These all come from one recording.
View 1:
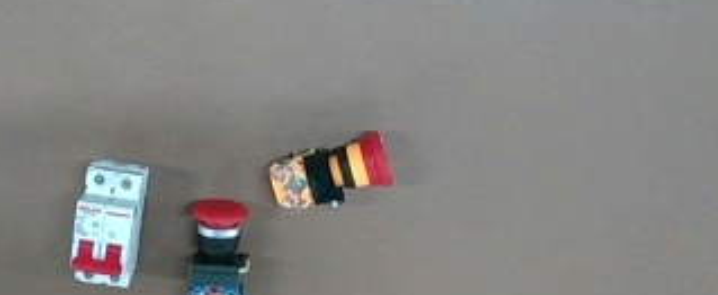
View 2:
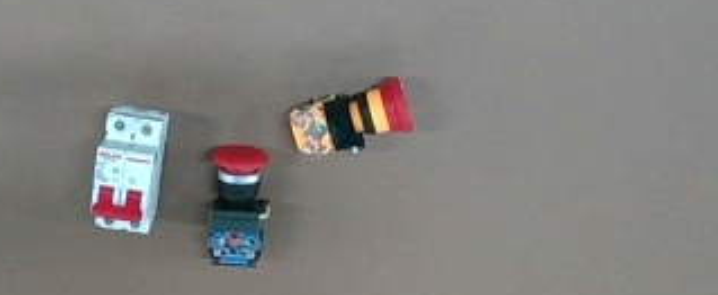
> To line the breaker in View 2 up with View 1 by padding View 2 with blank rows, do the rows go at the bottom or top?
Top
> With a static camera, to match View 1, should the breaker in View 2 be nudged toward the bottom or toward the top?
Toward the bottom
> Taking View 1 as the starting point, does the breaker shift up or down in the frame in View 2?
Up
